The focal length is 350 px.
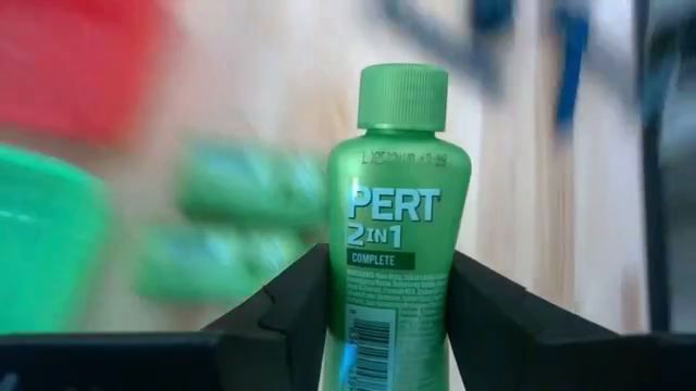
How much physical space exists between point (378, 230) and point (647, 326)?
273 mm

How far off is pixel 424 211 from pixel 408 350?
0.034 meters

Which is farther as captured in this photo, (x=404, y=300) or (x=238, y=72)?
(x=238, y=72)

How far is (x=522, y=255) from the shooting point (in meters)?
0.234

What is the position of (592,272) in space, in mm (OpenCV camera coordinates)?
(169, 51, 244)

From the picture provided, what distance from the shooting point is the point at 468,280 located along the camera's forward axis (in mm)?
81

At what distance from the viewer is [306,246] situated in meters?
0.200

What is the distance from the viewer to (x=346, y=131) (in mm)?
222

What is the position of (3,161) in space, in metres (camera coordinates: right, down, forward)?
(-0.133, -0.015, 0.134)

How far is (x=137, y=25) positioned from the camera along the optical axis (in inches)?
7.90

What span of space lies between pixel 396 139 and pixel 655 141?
0.312 m

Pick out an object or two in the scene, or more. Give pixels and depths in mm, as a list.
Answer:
- small bottle (397,227): 81 mm

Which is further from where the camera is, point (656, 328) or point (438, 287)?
point (656, 328)

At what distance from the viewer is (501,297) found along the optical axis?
0.236ft

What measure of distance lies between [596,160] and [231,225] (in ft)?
0.877

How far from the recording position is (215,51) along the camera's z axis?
0.691ft

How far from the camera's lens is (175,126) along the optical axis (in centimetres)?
19.5

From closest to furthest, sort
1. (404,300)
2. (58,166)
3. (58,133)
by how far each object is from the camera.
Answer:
(404,300)
(58,166)
(58,133)
